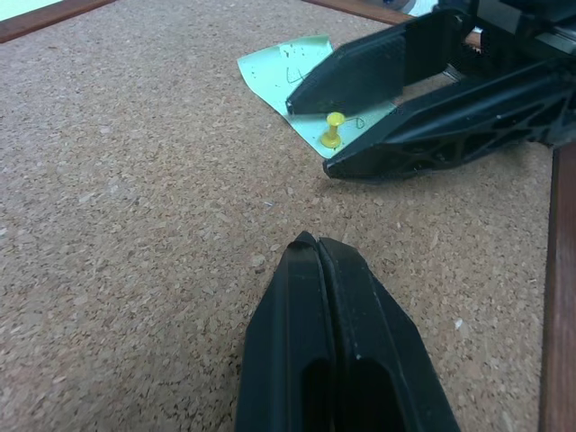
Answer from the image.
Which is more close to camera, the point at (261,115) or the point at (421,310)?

point at (421,310)

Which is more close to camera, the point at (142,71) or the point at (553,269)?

point at (553,269)

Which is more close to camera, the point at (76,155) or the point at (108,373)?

point at (108,373)

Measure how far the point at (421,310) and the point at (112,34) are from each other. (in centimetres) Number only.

20.2

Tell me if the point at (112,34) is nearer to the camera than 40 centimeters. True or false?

true

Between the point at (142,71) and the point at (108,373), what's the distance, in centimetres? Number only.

13.8

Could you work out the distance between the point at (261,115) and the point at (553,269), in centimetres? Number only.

11.8

